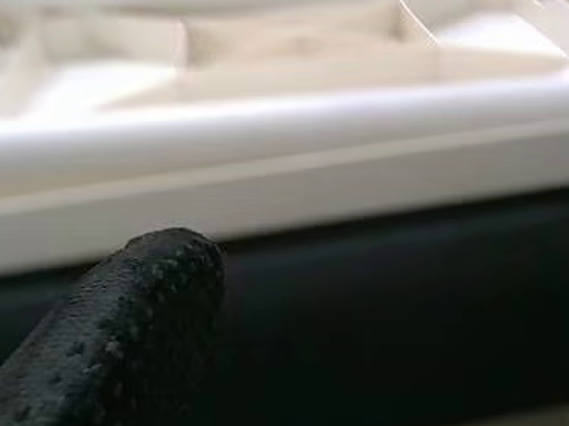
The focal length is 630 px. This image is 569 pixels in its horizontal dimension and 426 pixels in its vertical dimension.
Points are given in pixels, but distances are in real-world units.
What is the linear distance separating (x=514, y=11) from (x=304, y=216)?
0.303 metres

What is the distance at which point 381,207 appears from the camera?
278 mm

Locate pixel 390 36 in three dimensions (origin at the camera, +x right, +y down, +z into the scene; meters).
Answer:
(0.075, -0.125, 0.439)

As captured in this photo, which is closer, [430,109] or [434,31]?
[430,109]

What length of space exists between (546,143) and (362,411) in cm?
14.5

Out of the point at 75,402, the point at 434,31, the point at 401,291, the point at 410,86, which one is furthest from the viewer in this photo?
the point at 434,31

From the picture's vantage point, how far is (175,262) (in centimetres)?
8.6

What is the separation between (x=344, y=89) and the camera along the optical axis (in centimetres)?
37.5

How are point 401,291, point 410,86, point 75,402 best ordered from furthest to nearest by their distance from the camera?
point 410,86 > point 401,291 > point 75,402

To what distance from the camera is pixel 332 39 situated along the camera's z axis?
0.423 meters

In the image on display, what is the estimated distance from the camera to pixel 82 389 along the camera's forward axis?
0.211 ft

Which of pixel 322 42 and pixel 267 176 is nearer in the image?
pixel 267 176

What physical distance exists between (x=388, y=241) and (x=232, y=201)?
0.069 m

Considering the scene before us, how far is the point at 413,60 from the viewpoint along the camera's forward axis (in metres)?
0.371

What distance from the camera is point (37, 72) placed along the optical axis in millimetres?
457

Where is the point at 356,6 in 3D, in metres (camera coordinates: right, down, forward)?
(0.052, -0.149, 0.451)

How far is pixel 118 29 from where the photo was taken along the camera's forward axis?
47.0 cm

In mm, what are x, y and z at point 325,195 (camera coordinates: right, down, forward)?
(19, -7, 276)

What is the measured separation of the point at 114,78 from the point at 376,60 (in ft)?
0.580

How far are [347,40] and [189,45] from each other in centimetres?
10.6

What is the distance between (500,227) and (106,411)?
0.232m

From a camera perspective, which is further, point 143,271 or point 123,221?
point 123,221

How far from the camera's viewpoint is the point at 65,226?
28.0 centimetres
